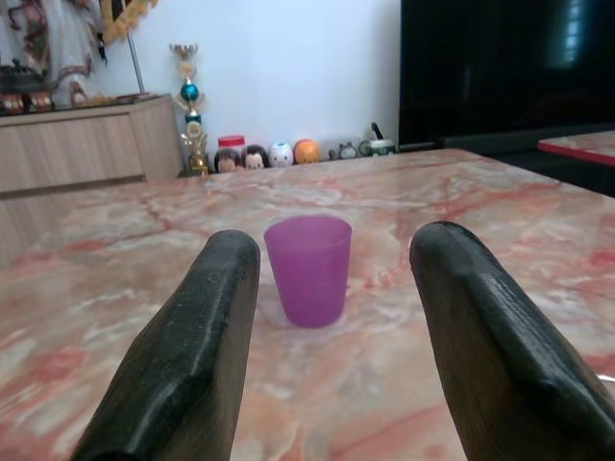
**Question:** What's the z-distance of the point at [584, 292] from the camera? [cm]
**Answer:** Roughly 37.3 cm.

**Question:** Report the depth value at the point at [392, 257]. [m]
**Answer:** Roughly 0.472 m.

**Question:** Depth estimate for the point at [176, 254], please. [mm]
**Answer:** Roughly 533 mm.

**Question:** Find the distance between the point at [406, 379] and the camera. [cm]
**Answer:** Roughly 29.3 cm.

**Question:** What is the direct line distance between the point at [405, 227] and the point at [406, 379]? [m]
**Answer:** Roughly 0.292 m.

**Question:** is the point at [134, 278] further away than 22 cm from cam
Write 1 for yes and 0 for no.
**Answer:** 1

